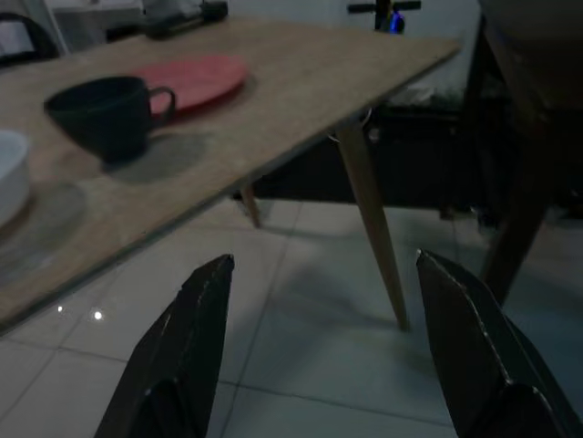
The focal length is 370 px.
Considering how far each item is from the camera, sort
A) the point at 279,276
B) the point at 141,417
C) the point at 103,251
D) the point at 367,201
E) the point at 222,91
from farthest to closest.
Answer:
the point at 279,276 > the point at 367,201 > the point at 222,91 > the point at 103,251 > the point at 141,417

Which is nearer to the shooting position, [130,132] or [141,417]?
[141,417]

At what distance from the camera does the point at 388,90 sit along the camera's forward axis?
0.462 m

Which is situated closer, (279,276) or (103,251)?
(103,251)

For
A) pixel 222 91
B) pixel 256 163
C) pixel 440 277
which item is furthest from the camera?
pixel 222 91

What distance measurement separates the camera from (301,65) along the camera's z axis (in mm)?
573

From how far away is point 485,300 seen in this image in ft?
0.262

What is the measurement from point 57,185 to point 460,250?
3.339 ft

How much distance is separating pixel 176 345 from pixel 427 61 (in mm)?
543

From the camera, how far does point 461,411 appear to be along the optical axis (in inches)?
3.14

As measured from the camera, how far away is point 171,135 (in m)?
0.438

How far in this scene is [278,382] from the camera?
864mm

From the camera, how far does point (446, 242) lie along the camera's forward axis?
43.86 inches

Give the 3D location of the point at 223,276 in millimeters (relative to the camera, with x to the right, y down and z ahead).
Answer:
(-19, 17, 102)

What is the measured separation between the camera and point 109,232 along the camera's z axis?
1.046 feet

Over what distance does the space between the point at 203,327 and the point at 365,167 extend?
2.036 ft

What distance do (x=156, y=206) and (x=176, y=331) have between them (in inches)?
11.11

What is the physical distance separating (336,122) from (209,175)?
156mm

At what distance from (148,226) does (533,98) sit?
467 millimetres

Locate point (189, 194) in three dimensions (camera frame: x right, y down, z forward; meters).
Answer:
(-0.095, -0.017, 0.346)

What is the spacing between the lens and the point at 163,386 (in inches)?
2.59

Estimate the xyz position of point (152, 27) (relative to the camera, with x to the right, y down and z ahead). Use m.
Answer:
(-0.309, -0.410, 0.829)
